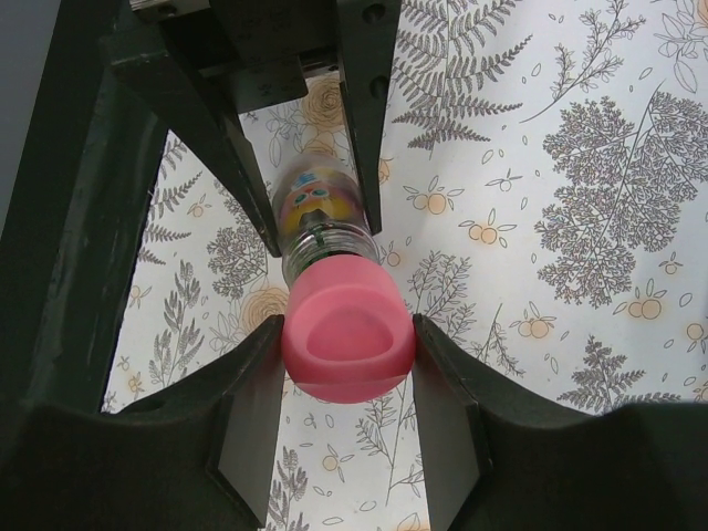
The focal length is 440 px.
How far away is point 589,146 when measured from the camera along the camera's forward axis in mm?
251

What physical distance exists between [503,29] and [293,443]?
0.289m

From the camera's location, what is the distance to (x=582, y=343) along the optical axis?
0.244 m

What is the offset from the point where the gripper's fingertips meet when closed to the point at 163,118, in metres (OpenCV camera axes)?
(-0.070, -0.076, 0.012)

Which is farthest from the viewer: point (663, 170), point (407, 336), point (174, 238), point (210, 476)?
point (174, 238)

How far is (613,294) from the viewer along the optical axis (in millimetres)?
242

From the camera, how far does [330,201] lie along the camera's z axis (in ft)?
0.651

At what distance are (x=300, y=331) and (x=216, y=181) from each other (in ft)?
0.673

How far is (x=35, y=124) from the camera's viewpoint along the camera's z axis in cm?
33.5

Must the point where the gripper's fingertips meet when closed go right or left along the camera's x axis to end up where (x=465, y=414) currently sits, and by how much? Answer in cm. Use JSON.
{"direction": "right", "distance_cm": 2.0}

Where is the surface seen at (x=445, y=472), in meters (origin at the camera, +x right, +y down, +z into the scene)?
(0.019, 0.043, 0.092)

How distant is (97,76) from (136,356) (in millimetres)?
213

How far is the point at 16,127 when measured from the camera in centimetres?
33.9

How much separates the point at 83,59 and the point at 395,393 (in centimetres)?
33.9

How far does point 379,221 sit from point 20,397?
0.304 meters

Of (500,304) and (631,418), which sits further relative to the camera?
(500,304)

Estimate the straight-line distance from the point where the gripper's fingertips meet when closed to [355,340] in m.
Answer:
0.022

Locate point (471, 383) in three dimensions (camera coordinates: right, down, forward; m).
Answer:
(0.024, 0.023, 0.087)

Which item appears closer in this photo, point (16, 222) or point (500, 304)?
point (500, 304)

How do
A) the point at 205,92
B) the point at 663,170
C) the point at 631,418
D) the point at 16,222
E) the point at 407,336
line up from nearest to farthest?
1. the point at 631,418
2. the point at 407,336
3. the point at 205,92
4. the point at 663,170
5. the point at 16,222

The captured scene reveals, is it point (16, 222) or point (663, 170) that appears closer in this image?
point (663, 170)

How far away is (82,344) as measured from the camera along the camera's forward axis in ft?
1.022

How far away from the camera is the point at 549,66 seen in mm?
259

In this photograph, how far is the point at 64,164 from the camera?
326 mm

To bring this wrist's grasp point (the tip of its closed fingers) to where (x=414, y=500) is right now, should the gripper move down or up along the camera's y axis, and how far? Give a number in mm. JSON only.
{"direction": "down", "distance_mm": 118}

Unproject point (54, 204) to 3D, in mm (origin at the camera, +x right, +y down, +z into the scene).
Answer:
(-227, -50, 325)

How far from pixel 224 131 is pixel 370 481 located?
0.213m
